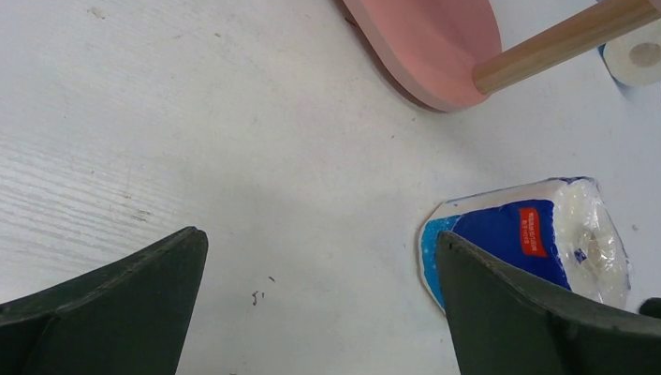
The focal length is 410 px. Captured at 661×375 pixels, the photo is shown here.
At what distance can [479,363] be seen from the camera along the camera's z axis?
103mm

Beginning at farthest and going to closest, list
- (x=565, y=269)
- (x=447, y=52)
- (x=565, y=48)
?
(x=447, y=52)
(x=565, y=48)
(x=565, y=269)

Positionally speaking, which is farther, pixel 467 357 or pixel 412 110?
pixel 412 110

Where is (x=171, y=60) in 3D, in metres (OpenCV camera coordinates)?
(-0.099, -0.079, 0.252)

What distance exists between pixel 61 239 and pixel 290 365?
0.15m

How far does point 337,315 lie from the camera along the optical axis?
28.0 centimetres

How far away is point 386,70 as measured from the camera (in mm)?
357

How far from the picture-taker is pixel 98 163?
0.714ft

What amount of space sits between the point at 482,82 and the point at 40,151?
34.3 centimetres

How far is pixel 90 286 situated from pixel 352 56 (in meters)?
0.29

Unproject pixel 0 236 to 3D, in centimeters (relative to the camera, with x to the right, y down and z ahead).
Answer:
(-15.5, 2.3, 18.9)

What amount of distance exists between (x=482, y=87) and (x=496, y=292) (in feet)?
1.07

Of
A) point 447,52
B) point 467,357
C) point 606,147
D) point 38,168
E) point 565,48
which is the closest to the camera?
point 467,357

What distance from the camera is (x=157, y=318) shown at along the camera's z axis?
11.0 centimetres

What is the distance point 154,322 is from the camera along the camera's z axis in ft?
0.35

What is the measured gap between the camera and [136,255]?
113 mm

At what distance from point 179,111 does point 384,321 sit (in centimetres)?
20.5

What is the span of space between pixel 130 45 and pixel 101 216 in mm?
103

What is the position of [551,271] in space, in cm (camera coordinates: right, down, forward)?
(13.4, 5.1, 24.3)

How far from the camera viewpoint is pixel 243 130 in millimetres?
269

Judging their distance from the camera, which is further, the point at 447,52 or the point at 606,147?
the point at 606,147

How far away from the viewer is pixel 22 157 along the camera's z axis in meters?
0.20

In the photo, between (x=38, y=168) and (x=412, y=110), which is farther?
(x=412, y=110)
